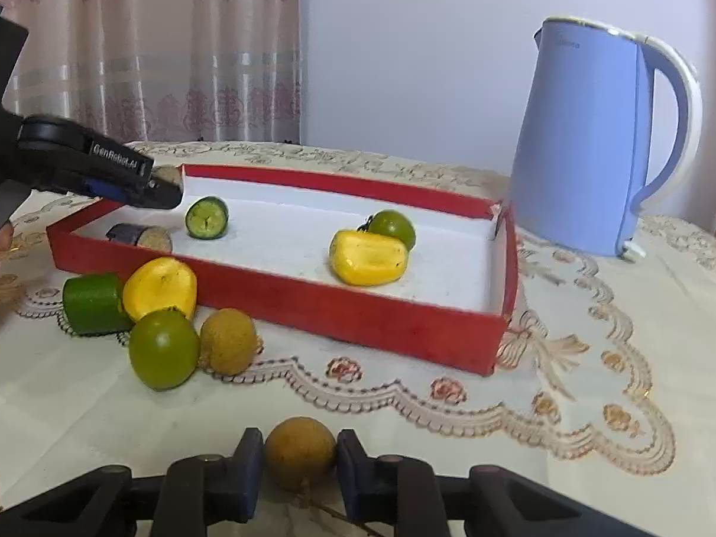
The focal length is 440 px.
What is the direct line distance between the round brown fruit seen at (301, 450) and the box seen at (373, 323) in cm? Format: JSON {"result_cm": 10.0}
the round green fruit seen at (392, 225) vs the round brown fruit seen at (301, 450), which is further away
Format: JSON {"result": "round green fruit"}
Give me the depth of the box. Measure in cm. Format: JSON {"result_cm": 21.7}
Planning a pinch grasp: is the round brown fruit seen at (301, 450) narrower than the 1 centimeter finger gap? Format: JSON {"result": false}
What depth would a depth sensor at the camera report for the blue kettle in cm? Format: JSON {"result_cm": 30.8}
